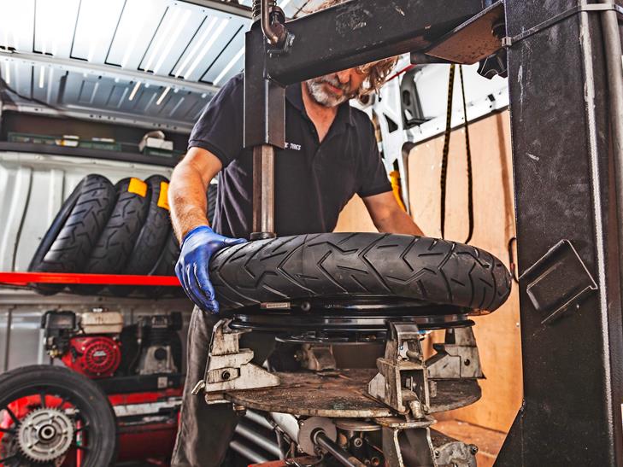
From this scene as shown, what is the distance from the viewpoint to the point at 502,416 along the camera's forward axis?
1764 millimetres

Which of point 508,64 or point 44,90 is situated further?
point 44,90

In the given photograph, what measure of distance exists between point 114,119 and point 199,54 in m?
1.25

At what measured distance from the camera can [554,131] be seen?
0.63 metres

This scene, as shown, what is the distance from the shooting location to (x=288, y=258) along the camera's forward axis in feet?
2.28

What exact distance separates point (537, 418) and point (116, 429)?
2159mm

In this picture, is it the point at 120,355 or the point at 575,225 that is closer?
the point at 575,225

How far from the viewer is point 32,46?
2.33 m

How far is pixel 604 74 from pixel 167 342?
9.66ft

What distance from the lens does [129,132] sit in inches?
142

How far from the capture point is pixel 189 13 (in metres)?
2.03

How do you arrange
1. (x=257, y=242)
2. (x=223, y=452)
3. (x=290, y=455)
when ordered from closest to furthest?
(x=257, y=242), (x=290, y=455), (x=223, y=452)

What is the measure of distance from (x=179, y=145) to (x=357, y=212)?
5.43ft

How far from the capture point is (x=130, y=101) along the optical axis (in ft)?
10.3

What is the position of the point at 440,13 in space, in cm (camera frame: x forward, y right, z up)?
(75, 20, 34)

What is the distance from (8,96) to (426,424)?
3.34m

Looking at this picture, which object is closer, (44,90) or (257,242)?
(257,242)

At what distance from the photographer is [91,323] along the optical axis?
9.53 feet

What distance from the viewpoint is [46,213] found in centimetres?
331

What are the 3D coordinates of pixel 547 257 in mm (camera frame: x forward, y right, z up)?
(622, 306, -31)

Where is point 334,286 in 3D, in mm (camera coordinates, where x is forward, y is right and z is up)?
(678, 33, -75)

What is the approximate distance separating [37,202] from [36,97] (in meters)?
0.69

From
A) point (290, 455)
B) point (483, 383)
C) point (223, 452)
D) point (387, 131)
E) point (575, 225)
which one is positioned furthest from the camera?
point (387, 131)
